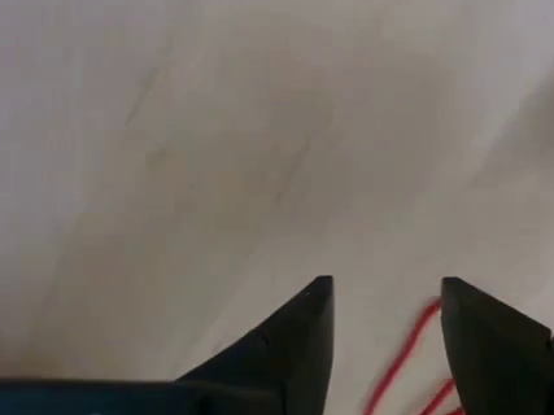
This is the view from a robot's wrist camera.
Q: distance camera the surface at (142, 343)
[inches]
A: Approximately 5.7 inches.
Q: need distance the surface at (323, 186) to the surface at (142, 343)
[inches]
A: About 3.2 inches apart.
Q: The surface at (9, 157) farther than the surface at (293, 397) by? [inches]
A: 2.5 inches more distance.
